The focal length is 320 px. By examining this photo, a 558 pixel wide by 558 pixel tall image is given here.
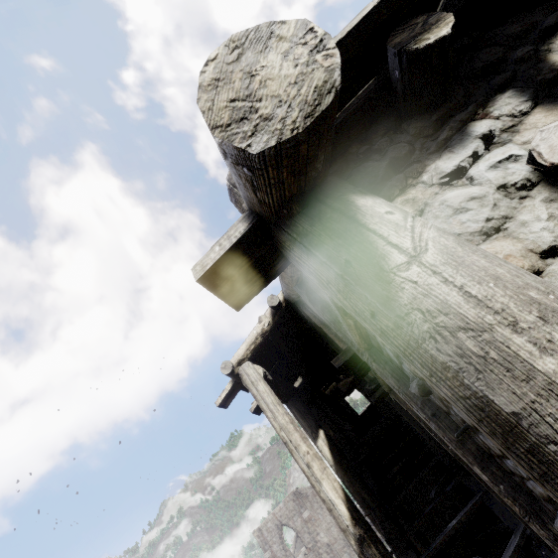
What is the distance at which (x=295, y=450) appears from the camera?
19.3 feet

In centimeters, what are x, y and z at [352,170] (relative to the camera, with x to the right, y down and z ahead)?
(43, -64, 188)

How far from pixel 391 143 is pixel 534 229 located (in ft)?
2.92

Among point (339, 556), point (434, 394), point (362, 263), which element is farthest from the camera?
point (339, 556)

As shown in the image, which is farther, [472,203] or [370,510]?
[370,510]

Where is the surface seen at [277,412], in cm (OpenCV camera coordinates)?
(-3, 269, 637)

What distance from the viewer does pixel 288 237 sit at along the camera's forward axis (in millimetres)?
1740

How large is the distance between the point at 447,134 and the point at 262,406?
6074 millimetres

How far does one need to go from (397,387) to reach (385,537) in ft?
16.0

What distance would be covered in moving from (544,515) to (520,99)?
2944 millimetres

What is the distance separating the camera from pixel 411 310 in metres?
1.21

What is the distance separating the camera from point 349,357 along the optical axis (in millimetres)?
4065

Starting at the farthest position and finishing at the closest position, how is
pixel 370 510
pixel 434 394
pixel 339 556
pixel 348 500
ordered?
1. pixel 339 556
2. pixel 370 510
3. pixel 348 500
4. pixel 434 394

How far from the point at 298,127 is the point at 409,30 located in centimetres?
115

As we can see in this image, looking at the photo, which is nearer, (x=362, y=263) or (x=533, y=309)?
(x=533, y=309)

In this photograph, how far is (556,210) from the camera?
1.31 m

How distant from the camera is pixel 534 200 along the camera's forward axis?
53.7 inches

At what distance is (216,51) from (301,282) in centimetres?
338

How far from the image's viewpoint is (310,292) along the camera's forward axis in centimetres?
432

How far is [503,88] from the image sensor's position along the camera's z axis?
174 cm

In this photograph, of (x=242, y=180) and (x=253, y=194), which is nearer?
(x=242, y=180)

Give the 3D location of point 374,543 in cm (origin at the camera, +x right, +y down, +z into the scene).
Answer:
(146, 403, 484)

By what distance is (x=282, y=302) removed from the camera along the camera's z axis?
24.8 feet
